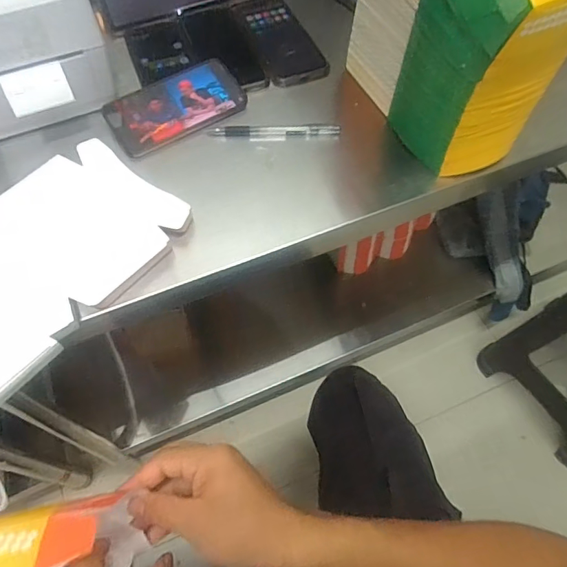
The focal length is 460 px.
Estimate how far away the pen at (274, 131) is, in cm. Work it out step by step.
Edge pixels: (207, 132), (341, 130)
Actual size parallel to the image plane ≈ 15.8 cm
Apparent size = sqrt((341 - 207)^2 + (132 - 130)^2) = 134 px
Depth = focal length * actual size / apparent size = 460 * 15.8 / 134 = 54.2 cm
